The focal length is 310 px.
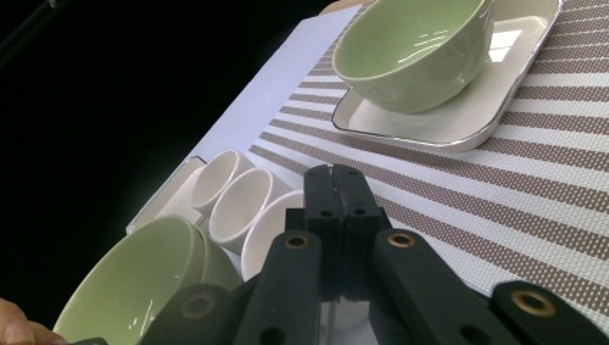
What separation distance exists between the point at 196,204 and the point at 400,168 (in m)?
0.173

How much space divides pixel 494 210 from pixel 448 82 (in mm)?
90

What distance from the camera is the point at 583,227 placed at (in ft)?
0.483

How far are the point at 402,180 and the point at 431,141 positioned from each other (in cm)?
3.6

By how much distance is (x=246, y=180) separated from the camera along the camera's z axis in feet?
0.805

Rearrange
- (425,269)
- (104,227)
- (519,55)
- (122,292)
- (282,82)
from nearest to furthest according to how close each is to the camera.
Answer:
(425,269) → (519,55) → (122,292) → (282,82) → (104,227)

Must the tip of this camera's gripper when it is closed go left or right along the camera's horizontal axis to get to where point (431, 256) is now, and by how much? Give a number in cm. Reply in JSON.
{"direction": "right", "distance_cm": 1.8}

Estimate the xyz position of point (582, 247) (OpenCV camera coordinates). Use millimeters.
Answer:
(129, 36, 143)

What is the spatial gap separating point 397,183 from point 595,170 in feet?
0.356

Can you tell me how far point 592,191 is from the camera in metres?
0.153

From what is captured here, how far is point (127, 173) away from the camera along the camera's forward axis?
115.3 cm

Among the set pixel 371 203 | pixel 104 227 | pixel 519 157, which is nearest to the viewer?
pixel 371 203

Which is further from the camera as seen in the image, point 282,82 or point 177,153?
point 177,153

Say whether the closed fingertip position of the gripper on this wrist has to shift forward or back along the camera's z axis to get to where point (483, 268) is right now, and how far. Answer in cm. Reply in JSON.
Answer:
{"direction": "forward", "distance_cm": 5.1}

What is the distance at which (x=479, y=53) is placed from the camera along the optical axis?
207 mm

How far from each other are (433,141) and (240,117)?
0.344 meters

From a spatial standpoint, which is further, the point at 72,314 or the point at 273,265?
the point at 72,314

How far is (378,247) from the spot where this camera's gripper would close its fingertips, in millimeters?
45

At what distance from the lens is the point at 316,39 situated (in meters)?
0.499

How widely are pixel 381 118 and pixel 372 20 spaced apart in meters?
0.088

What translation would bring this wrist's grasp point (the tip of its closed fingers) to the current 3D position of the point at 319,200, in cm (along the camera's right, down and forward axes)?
(-0.4, 0.2, -2.1)

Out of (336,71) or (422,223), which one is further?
(336,71)

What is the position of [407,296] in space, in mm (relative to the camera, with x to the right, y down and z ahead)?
(18, 22, 55)

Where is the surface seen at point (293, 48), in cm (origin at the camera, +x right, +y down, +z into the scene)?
(-1.8, -21.4, 54.1)

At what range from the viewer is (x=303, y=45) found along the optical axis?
521 millimetres

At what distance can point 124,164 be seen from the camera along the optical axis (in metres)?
1.142

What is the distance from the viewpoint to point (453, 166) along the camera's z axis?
0.690ft
